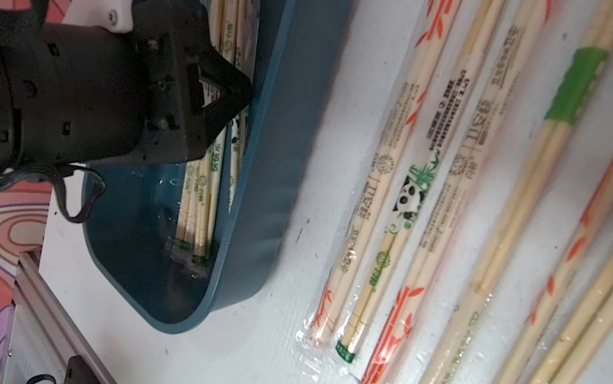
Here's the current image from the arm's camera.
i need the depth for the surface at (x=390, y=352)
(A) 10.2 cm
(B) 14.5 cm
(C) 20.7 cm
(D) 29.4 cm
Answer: (C)
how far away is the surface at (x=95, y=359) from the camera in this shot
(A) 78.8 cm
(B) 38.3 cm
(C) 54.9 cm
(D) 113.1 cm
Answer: (B)
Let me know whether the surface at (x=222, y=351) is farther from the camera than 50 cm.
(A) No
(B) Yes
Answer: (A)
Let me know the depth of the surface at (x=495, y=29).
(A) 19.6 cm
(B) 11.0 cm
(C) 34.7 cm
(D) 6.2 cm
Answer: (A)
